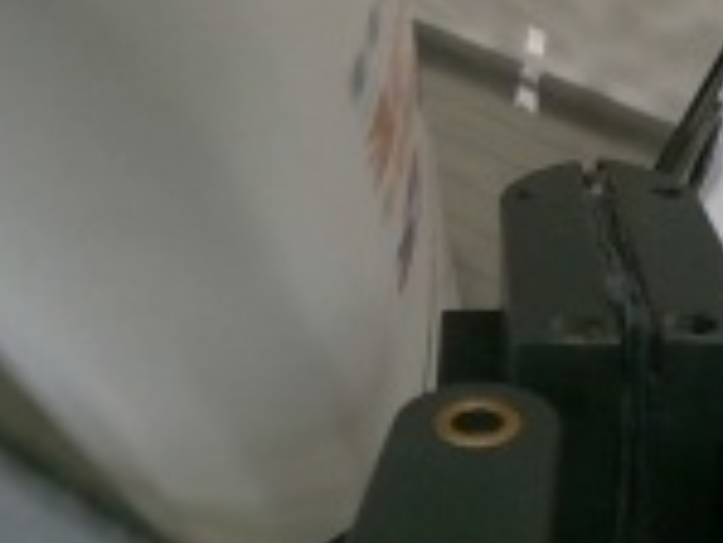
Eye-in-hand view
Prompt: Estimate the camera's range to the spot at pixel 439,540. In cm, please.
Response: Close to 6.2 centimeters.

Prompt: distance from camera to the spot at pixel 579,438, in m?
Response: The depth is 0.080 meters.

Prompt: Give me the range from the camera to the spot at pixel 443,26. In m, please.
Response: Maybe 0.277 meters.

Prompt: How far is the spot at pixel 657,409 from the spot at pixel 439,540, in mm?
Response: It comes to 25 millimeters.

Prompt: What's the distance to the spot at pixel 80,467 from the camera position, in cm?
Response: 23.2 centimeters, roughly.

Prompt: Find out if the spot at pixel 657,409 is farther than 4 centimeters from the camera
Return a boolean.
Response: True

